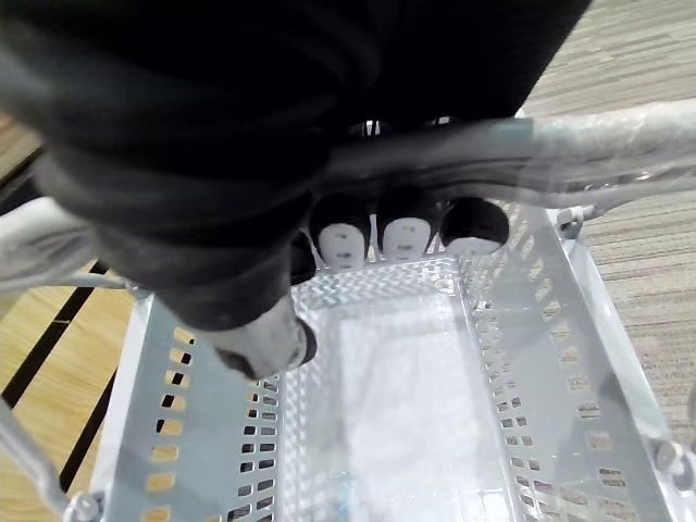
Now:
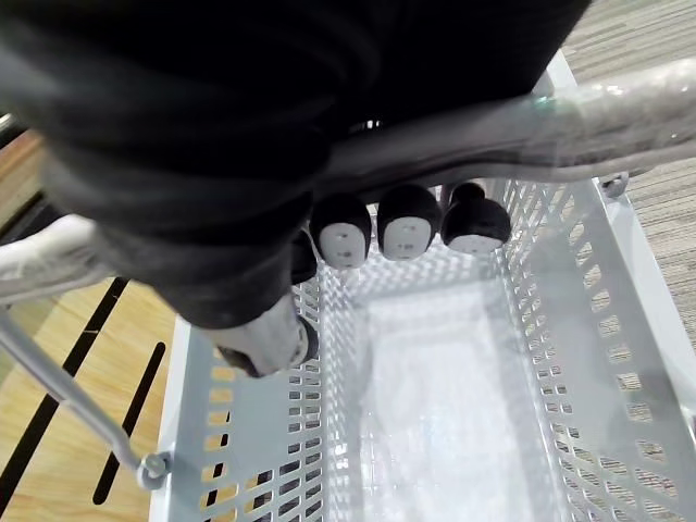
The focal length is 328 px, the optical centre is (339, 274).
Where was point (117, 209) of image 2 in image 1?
on the gripper
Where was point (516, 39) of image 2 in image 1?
on the gripper
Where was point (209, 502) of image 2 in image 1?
out of view
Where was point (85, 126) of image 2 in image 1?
on the gripper
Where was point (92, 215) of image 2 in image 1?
on the gripper
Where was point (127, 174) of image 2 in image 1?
on the gripper
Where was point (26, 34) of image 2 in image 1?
on the gripper
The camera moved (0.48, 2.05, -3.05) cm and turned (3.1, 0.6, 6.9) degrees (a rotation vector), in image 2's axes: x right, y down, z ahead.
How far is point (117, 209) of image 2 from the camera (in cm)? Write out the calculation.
In image 1: it moves with the camera, so can't triangulate
Estimated depth ≈ 5.1 cm
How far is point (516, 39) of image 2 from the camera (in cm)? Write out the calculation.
In image 1: it moves with the camera, so can't triangulate
Estimated depth ≈ 5.8 cm
